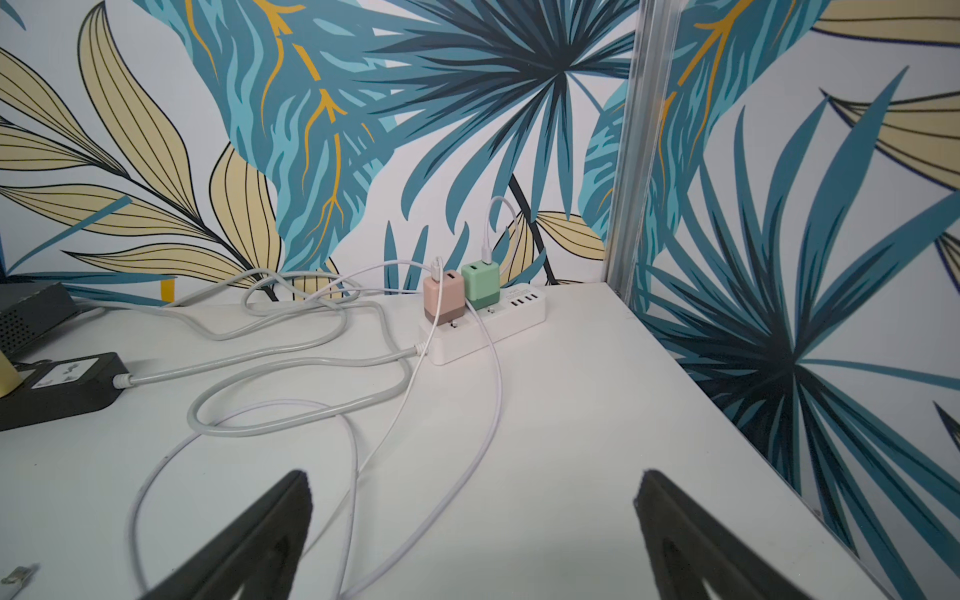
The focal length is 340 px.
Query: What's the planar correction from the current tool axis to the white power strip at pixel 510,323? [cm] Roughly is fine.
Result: It's 4 centimetres right and 12 centimetres down in the gripper's frame.
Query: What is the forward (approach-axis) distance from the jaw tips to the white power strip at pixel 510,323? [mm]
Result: Approx. 278 millimetres.
